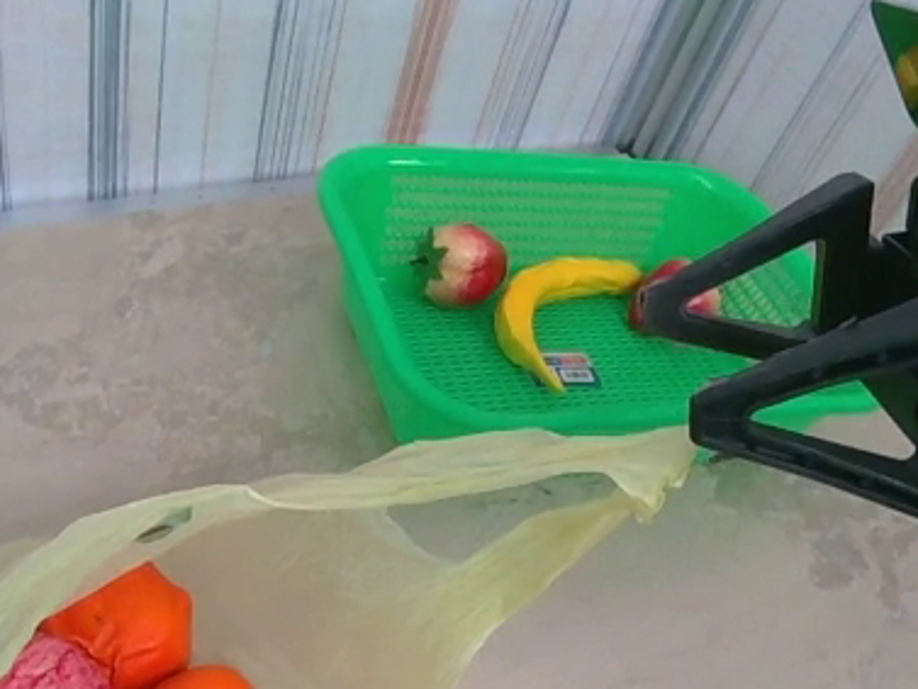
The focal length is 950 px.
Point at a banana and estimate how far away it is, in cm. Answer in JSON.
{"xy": [566, 278], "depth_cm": 72.6}
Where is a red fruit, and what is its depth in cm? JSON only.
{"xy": [463, 261], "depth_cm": 67.2}
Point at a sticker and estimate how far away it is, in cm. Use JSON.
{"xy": [571, 366], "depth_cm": 69.9}
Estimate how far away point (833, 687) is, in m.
0.583
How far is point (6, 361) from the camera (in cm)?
57.1
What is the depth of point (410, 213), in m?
0.682
